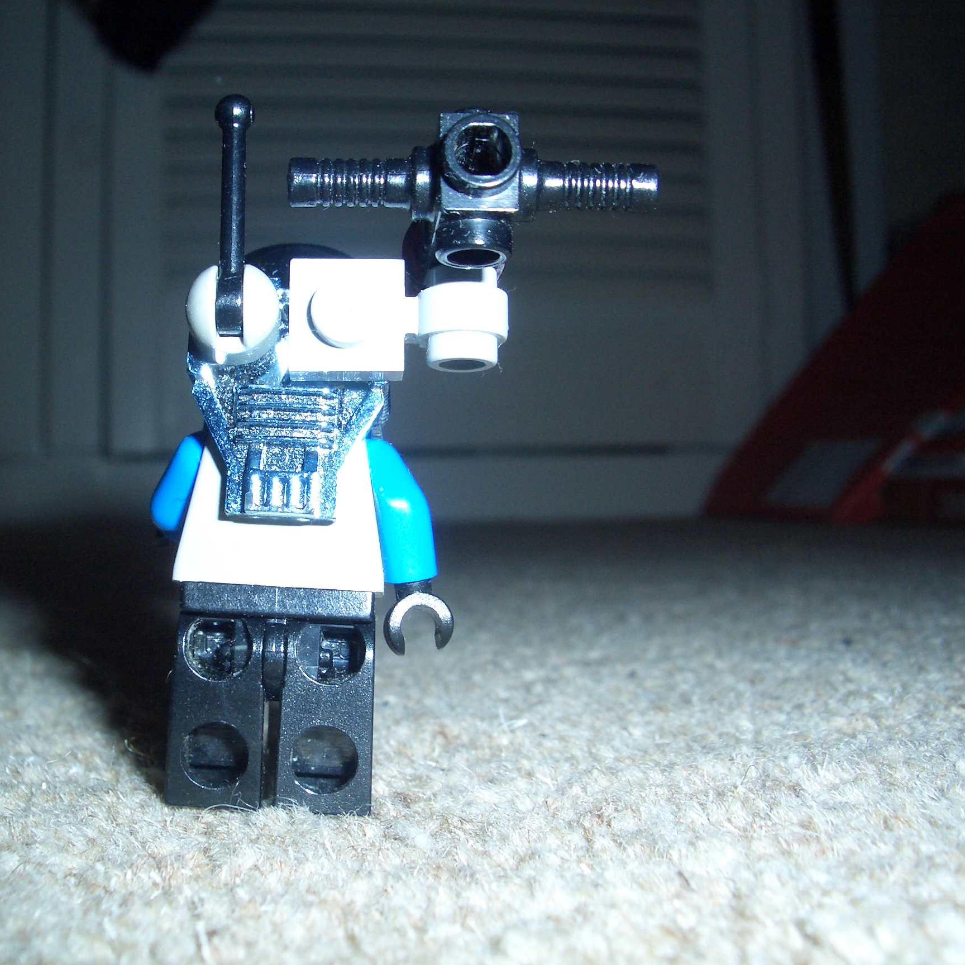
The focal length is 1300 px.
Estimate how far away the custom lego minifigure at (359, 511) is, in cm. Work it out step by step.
Opposite edges: (445, 112), (331, 811)
Physical size ~ 5.3 cm
Size in pixels = sqrt((445 - 331)**2 + (811 - 112)**2) = 708 px
Distance = focal length * physical size / size in pixels = 1300 * 5.3 / 708 = 9.7 cm
